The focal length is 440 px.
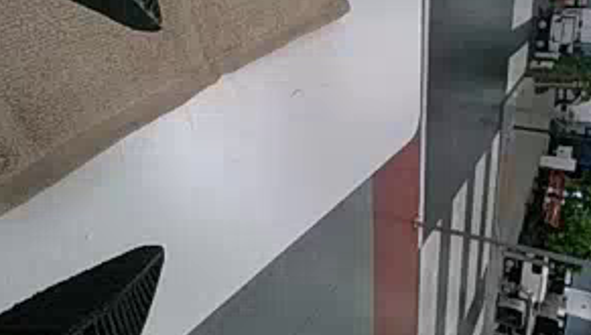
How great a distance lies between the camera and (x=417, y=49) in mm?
615

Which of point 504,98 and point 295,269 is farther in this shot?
point 504,98

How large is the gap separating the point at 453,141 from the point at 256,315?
113.42 inches

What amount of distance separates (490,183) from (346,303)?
13.343ft

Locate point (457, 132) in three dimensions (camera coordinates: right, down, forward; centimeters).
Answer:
(157.6, -33.4, 414.3)

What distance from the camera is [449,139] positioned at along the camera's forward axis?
155.50 inches

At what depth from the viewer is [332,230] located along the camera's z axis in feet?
7.709

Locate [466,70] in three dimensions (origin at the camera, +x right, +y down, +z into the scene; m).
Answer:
(1.655, -0.946, 4.096)

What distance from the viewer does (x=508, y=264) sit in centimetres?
768.8

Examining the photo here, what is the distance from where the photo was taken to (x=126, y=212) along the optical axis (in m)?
0.289

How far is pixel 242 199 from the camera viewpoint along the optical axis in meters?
0.371

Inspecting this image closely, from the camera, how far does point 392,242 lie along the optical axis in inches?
124.81

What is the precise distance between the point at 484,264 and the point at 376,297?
4.165 m

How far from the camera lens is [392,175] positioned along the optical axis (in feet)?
9.806

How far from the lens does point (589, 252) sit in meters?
9.055

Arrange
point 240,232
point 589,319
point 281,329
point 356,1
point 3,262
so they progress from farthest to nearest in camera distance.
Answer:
point 589,319
point 281,329
point 356,1
point 240,232
point 3,262

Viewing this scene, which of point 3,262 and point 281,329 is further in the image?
point 281,329

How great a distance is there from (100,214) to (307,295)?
6.795 feet

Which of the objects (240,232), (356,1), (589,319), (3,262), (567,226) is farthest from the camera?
(589,319)

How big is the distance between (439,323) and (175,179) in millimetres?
4854

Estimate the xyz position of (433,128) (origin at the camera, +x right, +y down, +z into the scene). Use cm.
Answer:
(113.6, -31.8, 353.2)

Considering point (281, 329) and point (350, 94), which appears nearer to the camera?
point (350, 94)

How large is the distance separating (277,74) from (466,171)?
470.9 centimetres
